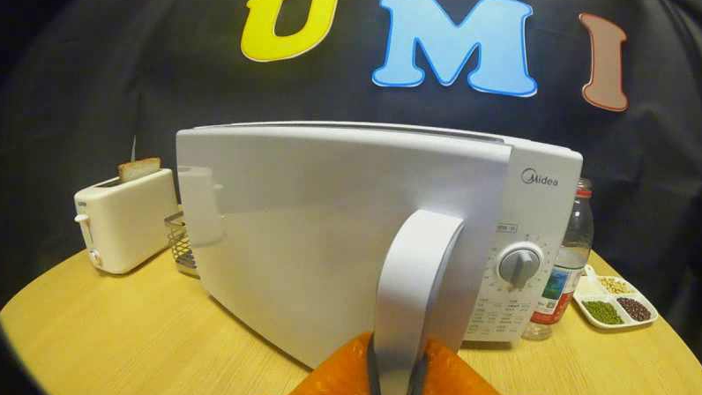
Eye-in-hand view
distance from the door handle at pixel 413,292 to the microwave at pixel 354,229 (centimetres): 5.0
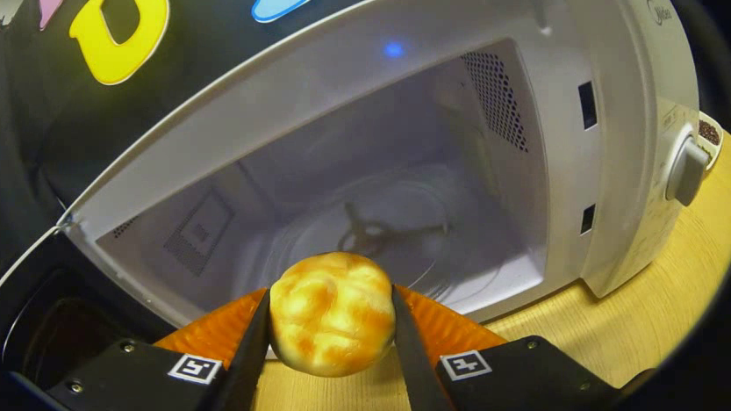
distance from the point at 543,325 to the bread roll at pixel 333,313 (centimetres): 16.2
